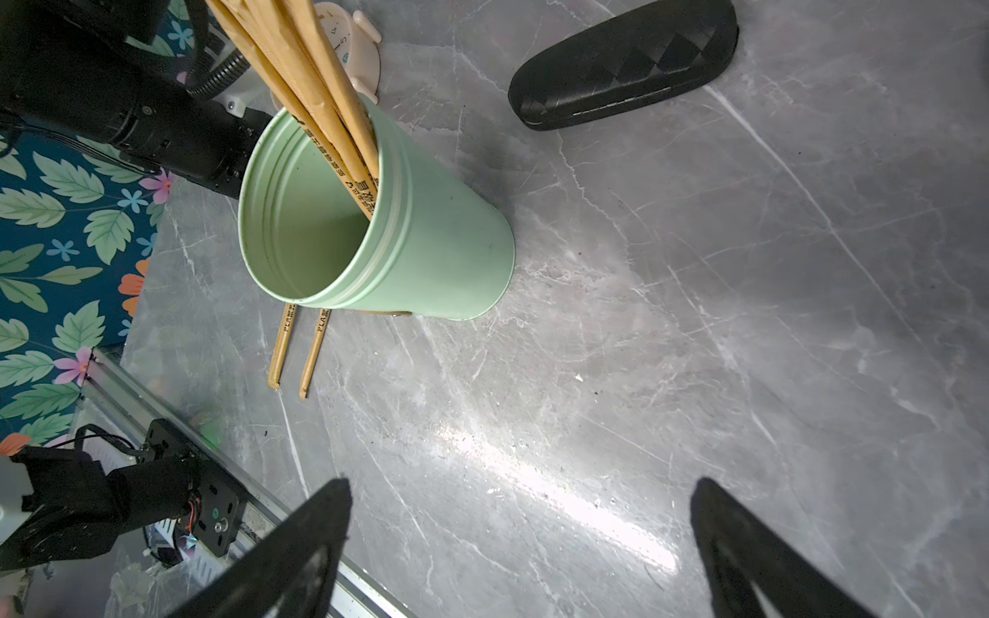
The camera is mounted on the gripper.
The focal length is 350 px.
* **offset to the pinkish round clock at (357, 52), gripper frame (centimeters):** 16 left / 14 up / 35 forward
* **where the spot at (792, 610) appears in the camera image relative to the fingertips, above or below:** below
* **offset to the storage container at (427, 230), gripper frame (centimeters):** 5 left / 4 up / 12 forward
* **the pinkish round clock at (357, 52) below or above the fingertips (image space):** above
